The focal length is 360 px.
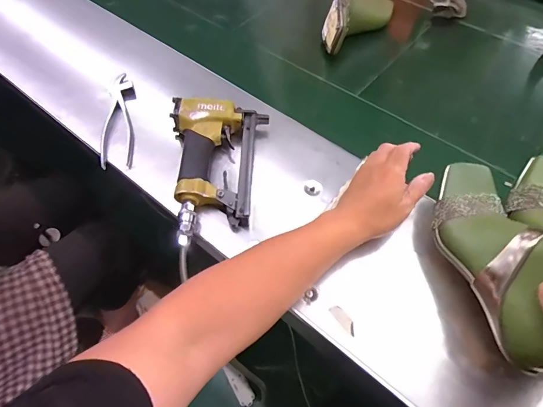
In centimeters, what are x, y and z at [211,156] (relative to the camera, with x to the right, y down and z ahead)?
(-8.8, -6.9, 52.0)

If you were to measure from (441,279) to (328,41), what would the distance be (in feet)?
1.61

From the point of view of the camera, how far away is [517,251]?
36.6cm

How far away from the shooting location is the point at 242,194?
47.3cm

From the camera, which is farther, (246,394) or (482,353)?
(246,394)

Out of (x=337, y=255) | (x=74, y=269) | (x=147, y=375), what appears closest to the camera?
(x=147, y=375)

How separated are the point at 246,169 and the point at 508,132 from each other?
18.12 inches

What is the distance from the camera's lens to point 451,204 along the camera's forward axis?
432 millimetres

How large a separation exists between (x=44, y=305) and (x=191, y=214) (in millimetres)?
341

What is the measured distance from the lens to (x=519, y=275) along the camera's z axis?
36.0cm

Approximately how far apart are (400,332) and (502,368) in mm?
116

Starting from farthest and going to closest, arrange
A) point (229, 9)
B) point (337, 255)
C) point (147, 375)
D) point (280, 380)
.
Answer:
point (280, 380), point (229, 9), point (337, 255), point (147, 375)

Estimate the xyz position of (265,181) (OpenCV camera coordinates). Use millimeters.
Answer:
(-9, -31, 504)

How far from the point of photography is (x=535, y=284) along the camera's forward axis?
34.8 centimetres

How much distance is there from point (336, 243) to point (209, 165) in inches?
8.62

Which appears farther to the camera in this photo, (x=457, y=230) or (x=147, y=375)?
(x=457, y=230)

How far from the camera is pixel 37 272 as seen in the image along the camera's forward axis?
23.50 inches

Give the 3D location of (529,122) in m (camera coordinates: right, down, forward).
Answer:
(0.443, -0.140, 0.638)

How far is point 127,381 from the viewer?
0.25 metres

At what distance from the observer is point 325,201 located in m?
0.50

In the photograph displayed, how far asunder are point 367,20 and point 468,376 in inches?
25.89

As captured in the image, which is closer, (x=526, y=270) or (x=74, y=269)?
(x=526, y=270)

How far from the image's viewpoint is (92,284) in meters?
0.64
